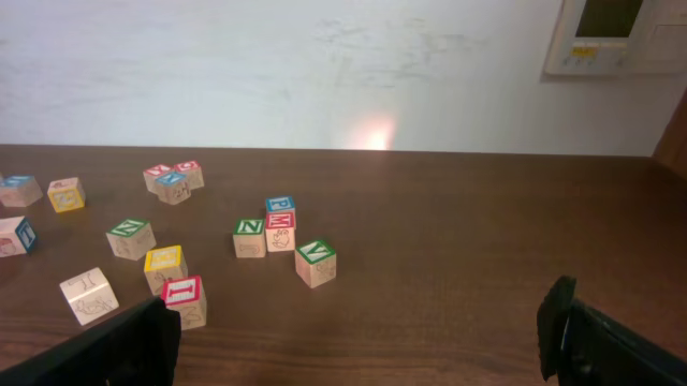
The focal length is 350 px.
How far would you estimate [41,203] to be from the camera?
458mm

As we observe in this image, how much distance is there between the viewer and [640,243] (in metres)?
0.407

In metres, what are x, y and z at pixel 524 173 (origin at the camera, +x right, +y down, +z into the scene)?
(0.300, -0.031, 0.565)

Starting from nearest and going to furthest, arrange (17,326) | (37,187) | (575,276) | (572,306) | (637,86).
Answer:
(572,306), (17,326), (575,276), (37,187), (637,86)

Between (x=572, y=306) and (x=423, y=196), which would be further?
(x=423, y=196)

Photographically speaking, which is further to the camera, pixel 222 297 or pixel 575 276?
pixel 575 276

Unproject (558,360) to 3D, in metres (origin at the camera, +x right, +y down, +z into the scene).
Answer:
(0.056, 0.044, 0.089)

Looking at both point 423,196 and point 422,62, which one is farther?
point 422,62

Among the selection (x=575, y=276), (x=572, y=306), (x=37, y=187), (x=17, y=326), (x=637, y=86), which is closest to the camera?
(x=572, y=306)

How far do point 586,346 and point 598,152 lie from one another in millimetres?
702

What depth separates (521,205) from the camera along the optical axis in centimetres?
47.9

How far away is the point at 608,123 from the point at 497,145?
19.1cm

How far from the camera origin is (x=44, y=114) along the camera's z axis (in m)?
0.599

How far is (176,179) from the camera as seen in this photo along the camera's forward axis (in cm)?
45.7

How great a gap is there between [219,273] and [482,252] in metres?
0.285

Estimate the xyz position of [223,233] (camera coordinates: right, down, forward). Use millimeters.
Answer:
(-137, 49, 410)

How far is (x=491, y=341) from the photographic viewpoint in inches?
11.40

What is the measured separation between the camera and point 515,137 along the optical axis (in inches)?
24.38

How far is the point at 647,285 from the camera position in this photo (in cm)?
34.8

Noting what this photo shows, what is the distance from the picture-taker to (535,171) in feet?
1.870

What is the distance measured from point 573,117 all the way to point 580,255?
1.059 feet

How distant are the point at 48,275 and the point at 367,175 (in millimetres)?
406

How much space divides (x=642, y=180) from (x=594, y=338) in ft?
2.098
